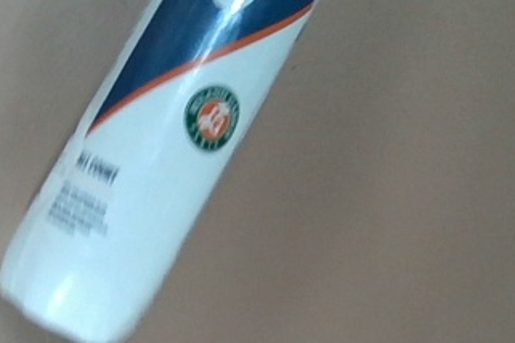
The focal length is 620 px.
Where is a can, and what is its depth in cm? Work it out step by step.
Pixel: (108, 221)
Endpoints: (99, 86), (229, 158)
Size in the image = sqrt((229 - 99)^2 + (158 - 86)^2) = 149 px
Real size: about 6.9 cm
Depth = focal length * real size / size in the image = 620 * 6.9 / 149 = 28.7 cm
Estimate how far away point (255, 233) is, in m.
0.369
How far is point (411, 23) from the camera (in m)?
0.377
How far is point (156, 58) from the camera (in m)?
0.277
